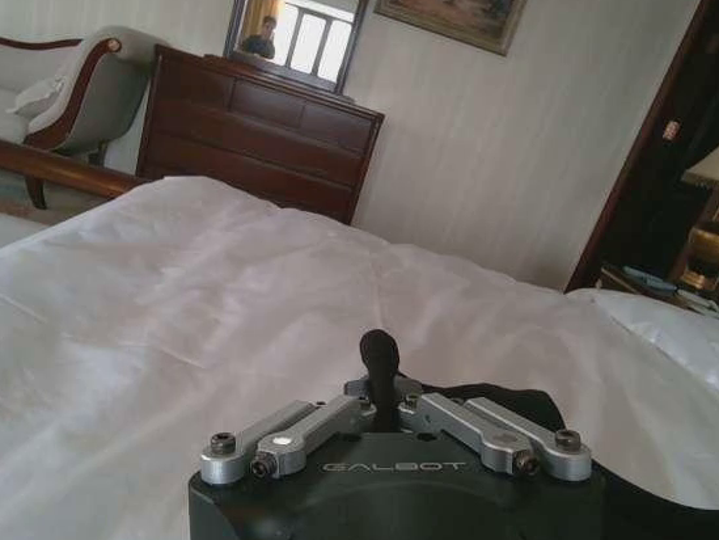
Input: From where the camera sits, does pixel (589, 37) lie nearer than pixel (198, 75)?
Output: No
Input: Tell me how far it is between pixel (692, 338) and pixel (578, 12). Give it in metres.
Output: 2.56 metres
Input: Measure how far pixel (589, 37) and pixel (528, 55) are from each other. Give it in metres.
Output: 0.37 metres
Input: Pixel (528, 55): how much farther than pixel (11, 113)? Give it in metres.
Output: 0.71 metres
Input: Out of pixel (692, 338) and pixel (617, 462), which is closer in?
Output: Pixel (617, 462)
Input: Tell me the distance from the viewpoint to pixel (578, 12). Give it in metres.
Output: 2.97 metres
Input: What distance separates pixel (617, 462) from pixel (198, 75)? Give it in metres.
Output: 2.51 metres
